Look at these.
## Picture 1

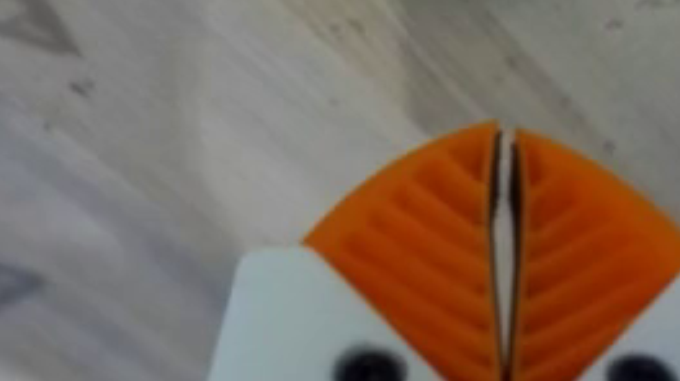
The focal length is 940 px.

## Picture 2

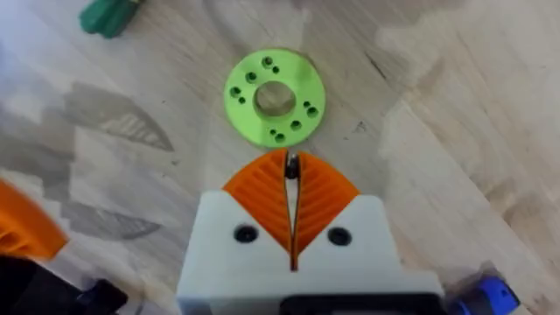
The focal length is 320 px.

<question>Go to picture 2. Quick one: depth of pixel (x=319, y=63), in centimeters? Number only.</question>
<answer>28.2</answer>
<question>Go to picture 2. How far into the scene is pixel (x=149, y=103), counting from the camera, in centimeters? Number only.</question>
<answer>30.3</answer>
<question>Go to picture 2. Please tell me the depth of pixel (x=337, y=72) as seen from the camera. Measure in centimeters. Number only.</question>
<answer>28.5</answer>
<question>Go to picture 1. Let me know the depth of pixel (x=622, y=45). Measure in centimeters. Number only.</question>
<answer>28.8</answer>
